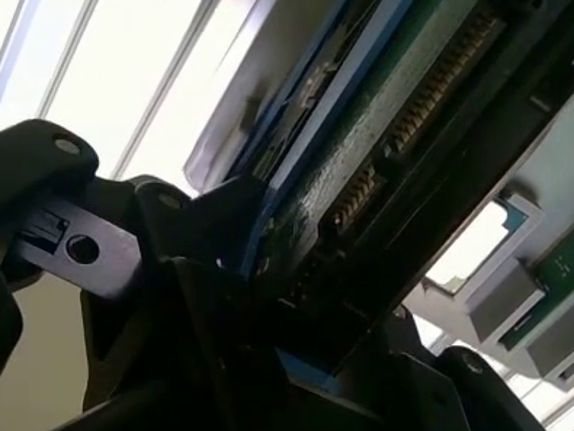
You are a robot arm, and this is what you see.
Camera-to-spot at pixel column 71, row 176 range?
=> It's 10.1 cm away.
Determine the additional camera distance of the spot at pixel column 157, row 109 over the spot at pixel column 212, row 295.
=> About 14.6 cm further away.
Estimate, in the real 3D scene, the distance from the spot at pixel column 93, row 335 to the spot at pixel column 121, row 404.
=> It's about 3.1 cm.
Range to the spot at pixel column 93, row 335?
=> I'd estimate 10.3 cm.
what is distance between the spot at pixel column 71, row 176 and the spot at pixel column 217, row 115
=> It's about 14.0 cm.
Is the spot at pixel column 121, row 404 more remote from the camera than the spot at pixel column 568, row 251? Return a boolean.
=> False
Quick one: depth of the spot at pixel column 217, row 115?
=> I'd say 23.6 cm.
